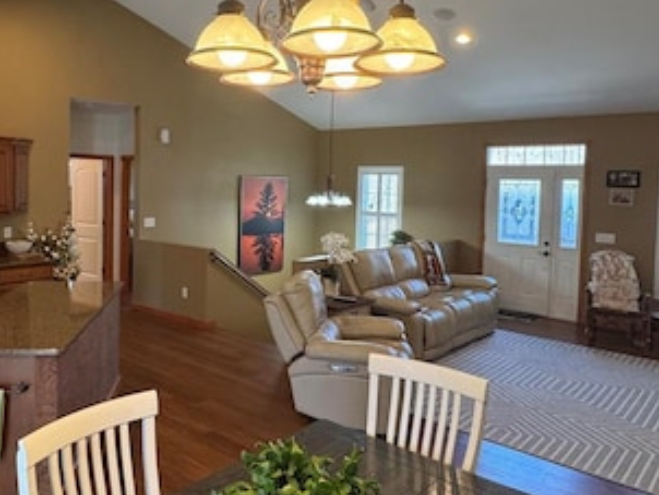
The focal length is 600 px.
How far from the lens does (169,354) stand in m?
5.56

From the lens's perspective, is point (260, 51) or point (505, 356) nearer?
point (260, 51)

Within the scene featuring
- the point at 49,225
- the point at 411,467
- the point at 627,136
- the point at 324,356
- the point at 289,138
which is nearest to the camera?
the point at 411,467

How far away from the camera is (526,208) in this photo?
8.38 m

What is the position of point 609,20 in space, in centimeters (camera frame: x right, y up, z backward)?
(244, 204, -554)

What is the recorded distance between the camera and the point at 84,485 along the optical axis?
1.62 m

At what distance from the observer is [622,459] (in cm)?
411

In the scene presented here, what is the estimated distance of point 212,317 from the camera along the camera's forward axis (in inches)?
263

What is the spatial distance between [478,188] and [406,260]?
226cm

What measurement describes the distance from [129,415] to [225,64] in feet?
4.22

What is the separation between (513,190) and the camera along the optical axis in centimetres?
846

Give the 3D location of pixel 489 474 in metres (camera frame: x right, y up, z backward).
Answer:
(0.90, -1.31, -3.76)

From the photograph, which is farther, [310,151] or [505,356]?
[310,151]

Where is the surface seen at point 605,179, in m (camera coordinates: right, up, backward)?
(3.32, 0.87, -7.81)

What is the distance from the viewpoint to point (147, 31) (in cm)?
686

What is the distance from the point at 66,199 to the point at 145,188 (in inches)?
41.4

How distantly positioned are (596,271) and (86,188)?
6521mm

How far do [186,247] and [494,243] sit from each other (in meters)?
4.33

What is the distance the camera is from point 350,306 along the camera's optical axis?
5965mm

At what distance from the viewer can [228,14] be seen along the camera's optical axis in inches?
80.9

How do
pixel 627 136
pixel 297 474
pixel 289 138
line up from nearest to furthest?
pixel 297 474
pixel 627 136
pixel 289 138

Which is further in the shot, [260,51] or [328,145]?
[328,145]

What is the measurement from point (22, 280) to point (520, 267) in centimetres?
622
